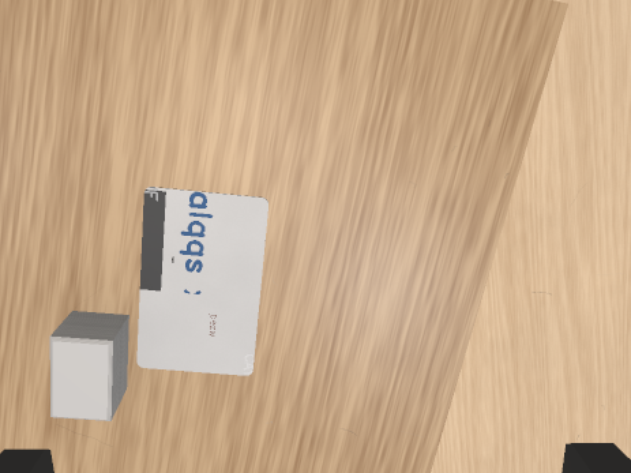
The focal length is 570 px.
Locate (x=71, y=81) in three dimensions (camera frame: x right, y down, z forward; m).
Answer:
(-0.100, -0.064, 0.231)

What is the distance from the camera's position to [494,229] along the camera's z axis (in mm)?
260

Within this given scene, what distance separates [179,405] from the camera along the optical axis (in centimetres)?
27.4

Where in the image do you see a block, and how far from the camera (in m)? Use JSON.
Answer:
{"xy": [89, 365], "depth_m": 0.234}

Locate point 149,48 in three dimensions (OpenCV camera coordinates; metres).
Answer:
(-0.068, -0.077, 0.230)

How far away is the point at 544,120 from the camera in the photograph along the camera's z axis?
24.9cm

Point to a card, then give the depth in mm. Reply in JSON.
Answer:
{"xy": [201, 280], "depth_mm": 257}

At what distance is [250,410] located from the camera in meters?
0.277

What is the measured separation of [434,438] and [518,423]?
0.139ft

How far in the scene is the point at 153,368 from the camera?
26.7cm

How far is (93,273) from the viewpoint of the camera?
0.832 feet

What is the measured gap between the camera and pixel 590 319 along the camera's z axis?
27.6 centimetres

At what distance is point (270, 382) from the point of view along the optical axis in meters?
0.274

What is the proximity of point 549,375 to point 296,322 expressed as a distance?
12.6 cm
